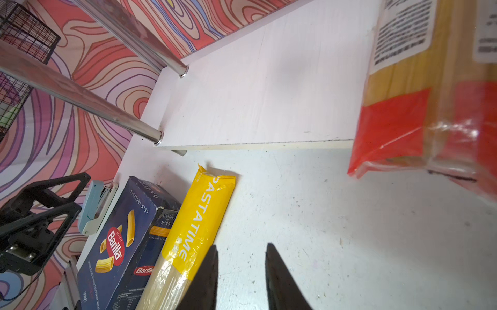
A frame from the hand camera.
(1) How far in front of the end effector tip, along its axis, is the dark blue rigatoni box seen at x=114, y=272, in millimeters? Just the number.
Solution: 104
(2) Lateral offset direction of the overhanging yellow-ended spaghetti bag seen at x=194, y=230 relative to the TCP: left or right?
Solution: left
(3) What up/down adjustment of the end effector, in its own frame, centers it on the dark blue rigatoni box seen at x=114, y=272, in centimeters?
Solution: 18.9 down
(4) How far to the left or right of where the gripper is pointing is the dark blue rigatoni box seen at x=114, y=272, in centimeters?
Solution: 19.0 to the left
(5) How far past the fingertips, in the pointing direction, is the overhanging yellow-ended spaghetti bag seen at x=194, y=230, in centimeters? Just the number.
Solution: 12.6
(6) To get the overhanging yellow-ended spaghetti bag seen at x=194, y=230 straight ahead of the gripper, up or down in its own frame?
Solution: down
